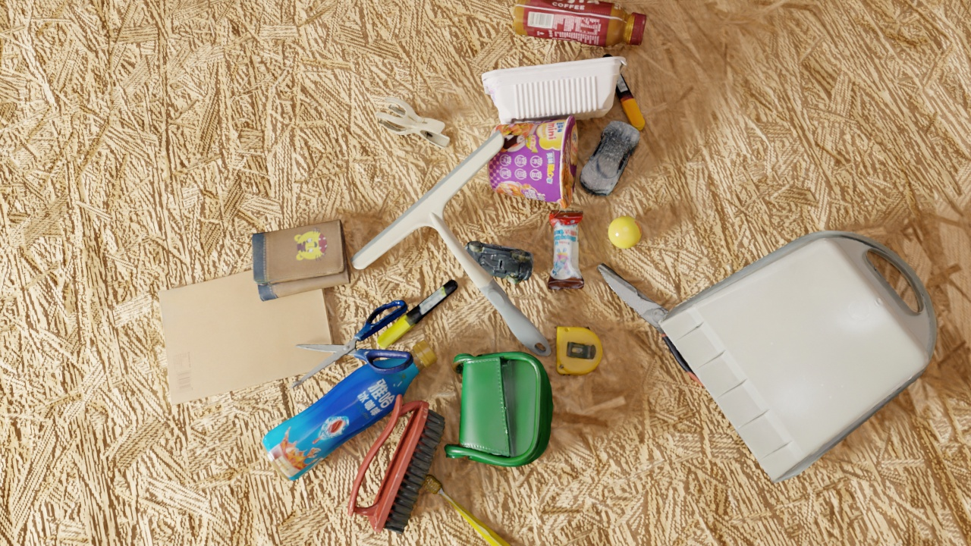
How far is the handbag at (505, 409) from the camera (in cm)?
79.8
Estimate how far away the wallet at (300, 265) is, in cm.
87.5
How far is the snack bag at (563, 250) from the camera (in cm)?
86.2
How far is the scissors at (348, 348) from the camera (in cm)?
82.0
